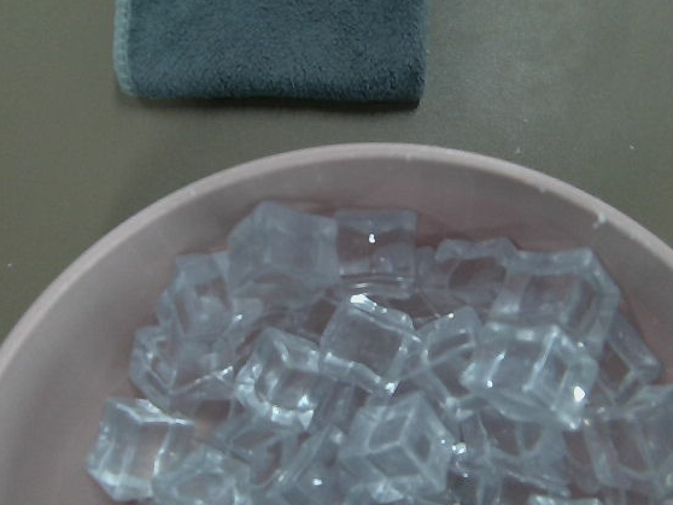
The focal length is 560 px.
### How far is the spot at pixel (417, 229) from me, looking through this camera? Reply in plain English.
Estimated at 16.5 cm.

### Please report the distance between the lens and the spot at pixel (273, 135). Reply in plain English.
The depth is 23.0 cm.

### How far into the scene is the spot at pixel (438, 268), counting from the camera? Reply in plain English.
That's 17.0 cm.

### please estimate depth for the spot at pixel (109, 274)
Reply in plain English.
Its depth is about 13.5 cm.

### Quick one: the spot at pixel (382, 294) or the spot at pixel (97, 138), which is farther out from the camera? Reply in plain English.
Looks like the spot at pixel (97, 138).

